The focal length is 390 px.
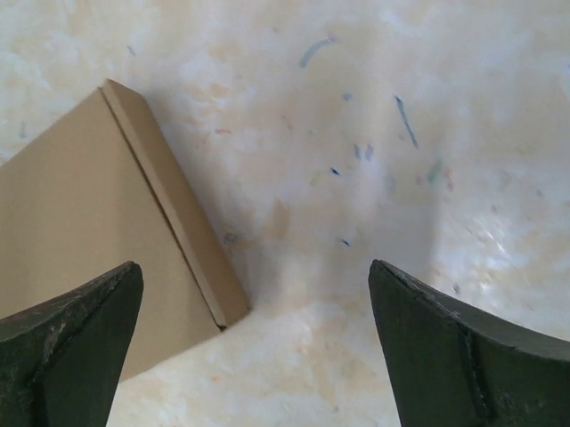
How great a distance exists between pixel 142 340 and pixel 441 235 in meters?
0.147

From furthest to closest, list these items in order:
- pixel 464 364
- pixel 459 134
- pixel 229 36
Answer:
1. pixel 229 36
2. pixel 459 134
3. pixel 464 364

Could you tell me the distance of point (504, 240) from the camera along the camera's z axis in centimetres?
17.0

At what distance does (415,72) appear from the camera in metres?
0.175

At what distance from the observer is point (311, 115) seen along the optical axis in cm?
18.7

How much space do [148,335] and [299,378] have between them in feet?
0.259

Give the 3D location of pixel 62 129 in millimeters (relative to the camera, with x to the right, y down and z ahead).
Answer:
(-111, -42, 186)

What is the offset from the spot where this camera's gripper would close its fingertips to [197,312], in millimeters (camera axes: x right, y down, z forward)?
(-29, 24, 25)

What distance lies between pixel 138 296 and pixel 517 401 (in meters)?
0.119

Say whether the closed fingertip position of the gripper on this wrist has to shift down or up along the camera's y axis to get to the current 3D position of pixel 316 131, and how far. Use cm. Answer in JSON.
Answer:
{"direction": "up", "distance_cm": 6.1}

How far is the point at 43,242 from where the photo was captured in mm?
194

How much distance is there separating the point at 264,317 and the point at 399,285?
0.318 ft

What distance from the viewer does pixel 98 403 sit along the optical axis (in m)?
0.106

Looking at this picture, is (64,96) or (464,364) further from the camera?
(64,96)

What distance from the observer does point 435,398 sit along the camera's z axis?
95mm

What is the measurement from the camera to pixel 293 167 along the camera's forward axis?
0.191 metres

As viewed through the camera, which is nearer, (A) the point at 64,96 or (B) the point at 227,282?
(B) the point at 227,282

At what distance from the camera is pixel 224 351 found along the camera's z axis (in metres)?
0.207

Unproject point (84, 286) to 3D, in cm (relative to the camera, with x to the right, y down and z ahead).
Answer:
(-5.9, 2.1, 10.9)

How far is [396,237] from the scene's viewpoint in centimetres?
18.1

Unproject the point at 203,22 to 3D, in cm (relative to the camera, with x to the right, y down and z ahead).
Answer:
(-4.3, -9.9, 19.8)

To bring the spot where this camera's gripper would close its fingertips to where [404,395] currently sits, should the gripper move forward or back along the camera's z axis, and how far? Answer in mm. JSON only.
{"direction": "back", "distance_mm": 33}

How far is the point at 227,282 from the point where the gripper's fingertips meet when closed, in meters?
0.046

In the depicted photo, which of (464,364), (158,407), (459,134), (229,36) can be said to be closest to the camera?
(464,364)

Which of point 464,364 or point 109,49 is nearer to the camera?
point 464,364

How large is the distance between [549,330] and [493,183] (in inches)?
2.62

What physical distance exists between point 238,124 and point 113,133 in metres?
0.061
